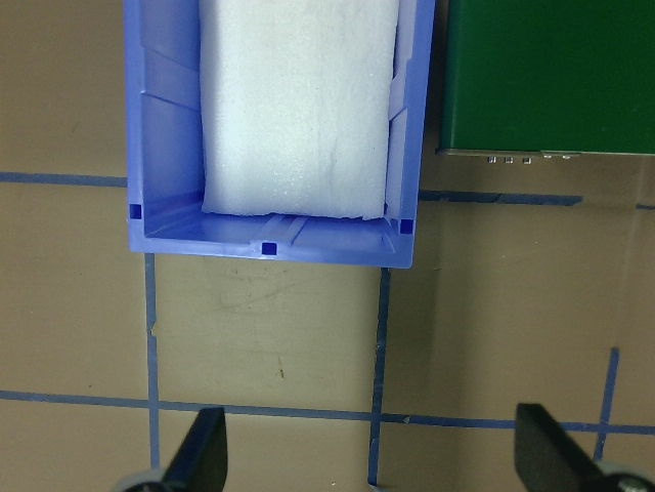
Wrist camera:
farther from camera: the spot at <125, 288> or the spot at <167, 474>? The spot at <125, 288>.
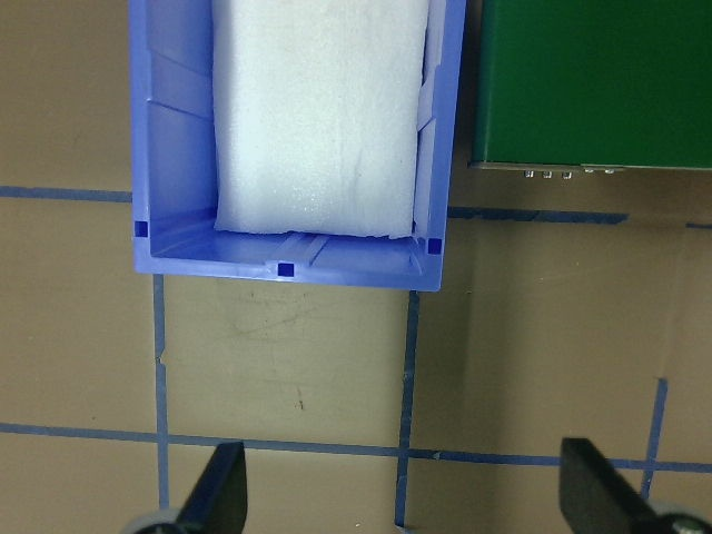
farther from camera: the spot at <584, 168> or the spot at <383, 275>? The spot at <584, 168>.
